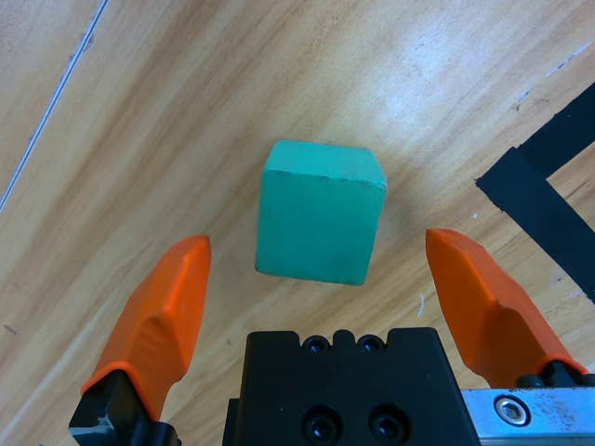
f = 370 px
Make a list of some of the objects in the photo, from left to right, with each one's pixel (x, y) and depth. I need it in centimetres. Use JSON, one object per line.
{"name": "green cube block", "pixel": [322, 205], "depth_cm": 12.0}
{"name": "black tape", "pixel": [517, 184], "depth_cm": 15.4}

